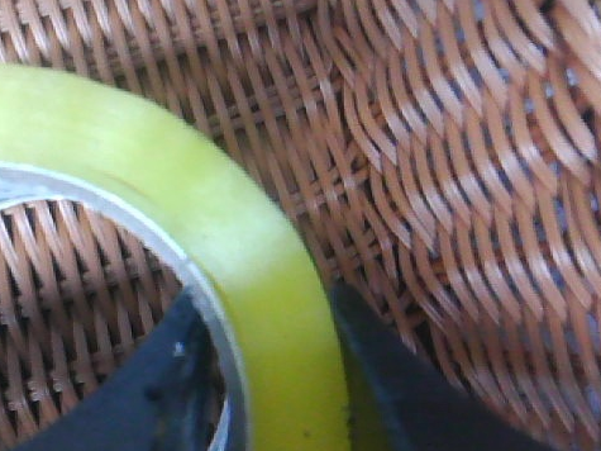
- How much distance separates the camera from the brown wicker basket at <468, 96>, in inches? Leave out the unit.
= 4.9
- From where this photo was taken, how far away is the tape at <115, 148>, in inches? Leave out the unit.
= 3.7
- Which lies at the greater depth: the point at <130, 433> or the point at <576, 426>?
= point at <576, 426>
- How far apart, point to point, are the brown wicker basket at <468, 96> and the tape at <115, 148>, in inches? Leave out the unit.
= 2.8
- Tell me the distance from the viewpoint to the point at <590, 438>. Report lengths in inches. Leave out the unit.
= 5.0
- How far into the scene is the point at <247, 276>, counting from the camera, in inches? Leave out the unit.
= 3.8
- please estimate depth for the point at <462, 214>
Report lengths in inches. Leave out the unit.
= 5.3
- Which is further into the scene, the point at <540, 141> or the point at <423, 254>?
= point at <423, 254>
